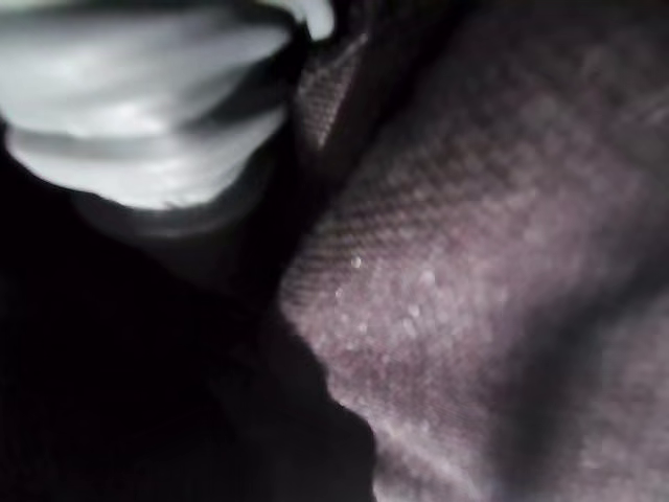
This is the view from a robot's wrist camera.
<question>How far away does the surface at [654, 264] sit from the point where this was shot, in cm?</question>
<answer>6.7cm.</answer>
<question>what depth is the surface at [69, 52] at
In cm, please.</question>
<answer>5.3cm.</answer>
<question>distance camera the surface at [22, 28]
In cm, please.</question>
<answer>5.7cm.</answer>
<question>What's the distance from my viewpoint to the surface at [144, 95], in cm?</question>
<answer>5.9cm.</answer>
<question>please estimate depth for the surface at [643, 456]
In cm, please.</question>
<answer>6.9cm.</answer>
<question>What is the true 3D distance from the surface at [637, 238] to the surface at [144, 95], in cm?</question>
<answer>10.2cm.</answer>
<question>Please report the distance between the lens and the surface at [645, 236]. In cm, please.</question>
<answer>6.9cm.</answer>
